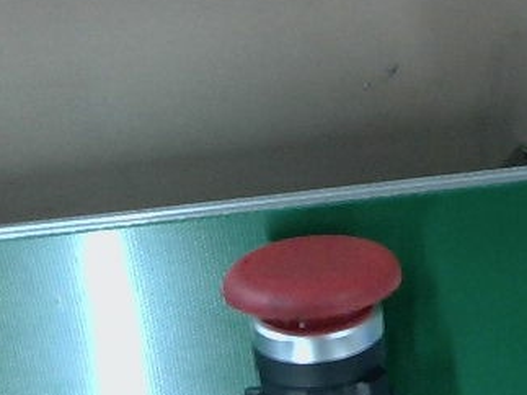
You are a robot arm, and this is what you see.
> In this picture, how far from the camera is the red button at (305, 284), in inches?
6.5 in.
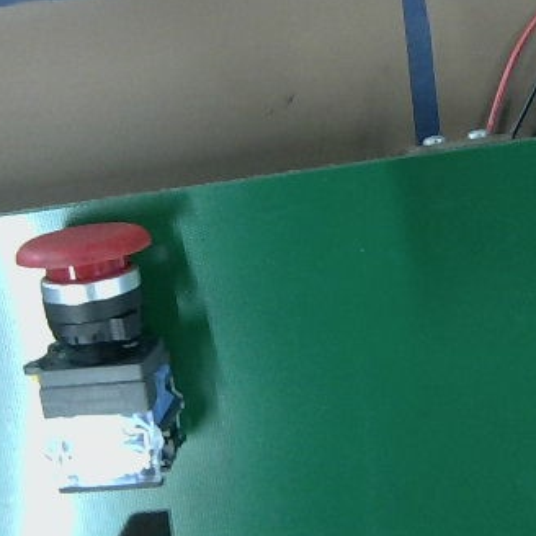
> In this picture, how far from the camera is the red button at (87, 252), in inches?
9.1 in.
